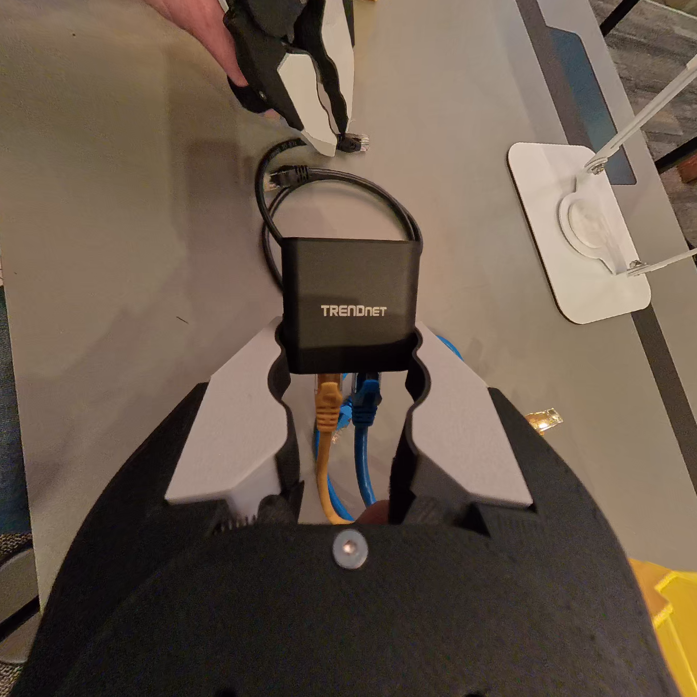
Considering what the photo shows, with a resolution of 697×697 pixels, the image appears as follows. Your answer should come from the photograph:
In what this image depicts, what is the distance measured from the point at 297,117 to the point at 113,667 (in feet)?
0.860

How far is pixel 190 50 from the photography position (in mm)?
244

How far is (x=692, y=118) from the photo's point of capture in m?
2.096

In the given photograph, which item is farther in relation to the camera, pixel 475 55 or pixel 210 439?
pixel 475 55

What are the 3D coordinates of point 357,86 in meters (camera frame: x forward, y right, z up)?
(0.293, 0.009, 0.262)

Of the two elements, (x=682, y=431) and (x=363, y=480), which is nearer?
(x=363, y=480)

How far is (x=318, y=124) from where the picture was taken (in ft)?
0.724

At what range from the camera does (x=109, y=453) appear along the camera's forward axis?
177mm

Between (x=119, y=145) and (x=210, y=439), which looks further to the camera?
(x=119, y=145)

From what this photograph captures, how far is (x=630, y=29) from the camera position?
204.6 centimetres

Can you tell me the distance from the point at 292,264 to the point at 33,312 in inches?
7.44

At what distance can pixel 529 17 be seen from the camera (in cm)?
41.5

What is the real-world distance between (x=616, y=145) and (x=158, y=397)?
1.697ft

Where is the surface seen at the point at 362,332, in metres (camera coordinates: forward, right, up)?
(0.109, 0.005, 0.006)

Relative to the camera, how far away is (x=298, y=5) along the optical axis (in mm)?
162

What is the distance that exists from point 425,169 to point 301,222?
0.497 feet

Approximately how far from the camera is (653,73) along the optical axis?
2033mm
